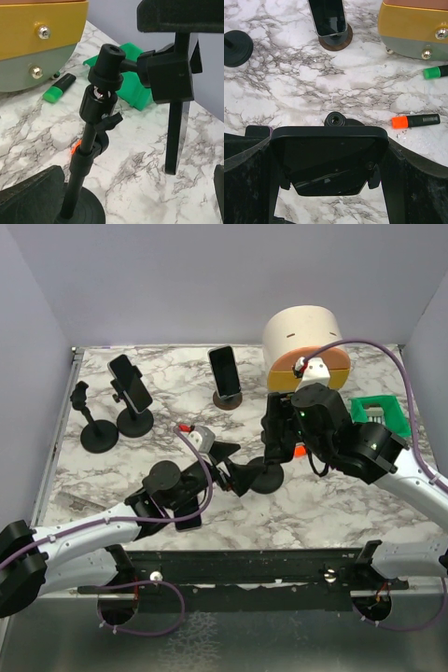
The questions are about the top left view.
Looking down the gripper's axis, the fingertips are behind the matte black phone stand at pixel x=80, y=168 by 6.3 centimetres.
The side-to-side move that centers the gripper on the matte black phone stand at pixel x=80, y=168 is 6.5 centimetres to the left.
